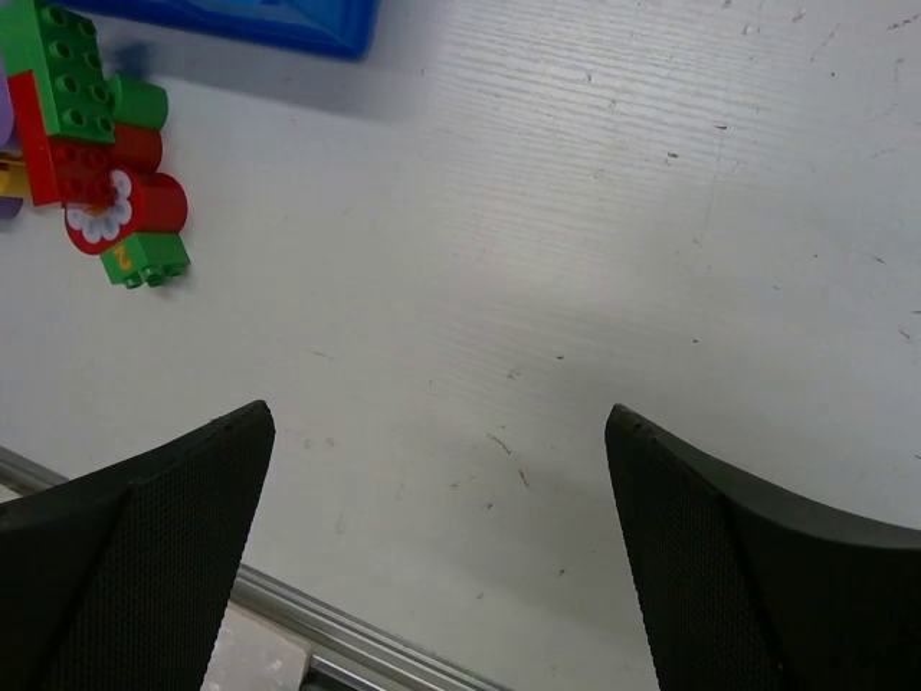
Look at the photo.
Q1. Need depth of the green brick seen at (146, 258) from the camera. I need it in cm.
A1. 31.0

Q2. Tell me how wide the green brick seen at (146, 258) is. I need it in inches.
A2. 1.1

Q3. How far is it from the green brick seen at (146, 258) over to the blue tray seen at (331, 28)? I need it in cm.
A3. 16.0

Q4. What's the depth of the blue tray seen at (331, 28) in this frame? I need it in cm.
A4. 25.5

